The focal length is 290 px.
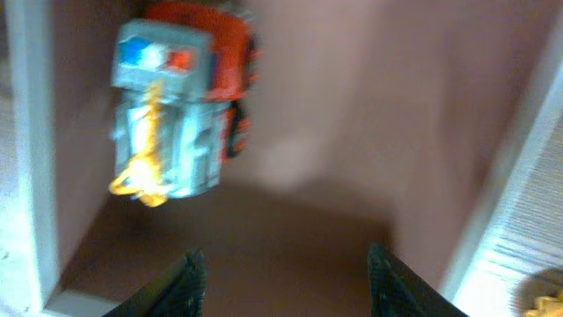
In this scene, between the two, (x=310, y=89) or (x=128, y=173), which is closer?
(x=128, y=173)

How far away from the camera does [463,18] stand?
171 millimetres

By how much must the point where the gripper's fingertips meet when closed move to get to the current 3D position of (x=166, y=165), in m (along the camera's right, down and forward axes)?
(-0.054, -0.031, 0.042)

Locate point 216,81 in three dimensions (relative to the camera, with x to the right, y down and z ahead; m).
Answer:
(-0.029, -0.036, 0.134)

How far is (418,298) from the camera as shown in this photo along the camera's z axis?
62 mm

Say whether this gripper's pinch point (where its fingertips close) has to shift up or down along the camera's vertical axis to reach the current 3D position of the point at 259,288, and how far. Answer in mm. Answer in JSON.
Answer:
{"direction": "down", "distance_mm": 56}

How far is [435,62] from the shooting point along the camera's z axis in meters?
0.179

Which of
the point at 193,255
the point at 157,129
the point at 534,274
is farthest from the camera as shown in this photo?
the point at 534,274

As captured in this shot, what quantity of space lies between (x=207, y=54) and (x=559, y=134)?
223 mm

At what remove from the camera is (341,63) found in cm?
18.4

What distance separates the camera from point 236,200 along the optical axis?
0.216 metres

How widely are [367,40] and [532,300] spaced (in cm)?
23.1

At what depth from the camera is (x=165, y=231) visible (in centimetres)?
22.8

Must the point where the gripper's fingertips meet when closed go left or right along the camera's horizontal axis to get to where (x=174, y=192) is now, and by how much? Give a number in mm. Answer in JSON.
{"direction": "left", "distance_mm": 51}

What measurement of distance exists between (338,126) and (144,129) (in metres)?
0.121

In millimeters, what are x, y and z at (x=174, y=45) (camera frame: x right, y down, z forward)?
(-44, -47, 120)

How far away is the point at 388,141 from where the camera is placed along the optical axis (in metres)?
0.194

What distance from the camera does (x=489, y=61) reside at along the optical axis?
0.578 feet

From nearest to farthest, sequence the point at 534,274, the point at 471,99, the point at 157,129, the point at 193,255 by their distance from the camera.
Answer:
the point at 193,255, the point at 157,129, the point at 471,99, the point at 534,274

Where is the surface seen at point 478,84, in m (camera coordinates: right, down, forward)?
(0.127, -0.047, 0.180)

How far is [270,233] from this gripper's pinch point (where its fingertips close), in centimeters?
12.8

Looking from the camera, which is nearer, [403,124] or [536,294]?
[403,124]

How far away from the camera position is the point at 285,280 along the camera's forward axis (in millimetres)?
207

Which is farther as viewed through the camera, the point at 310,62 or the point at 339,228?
the point at 339,228

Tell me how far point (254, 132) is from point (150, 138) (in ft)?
0.271

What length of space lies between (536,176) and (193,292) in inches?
8.99

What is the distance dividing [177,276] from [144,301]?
0.48 inches
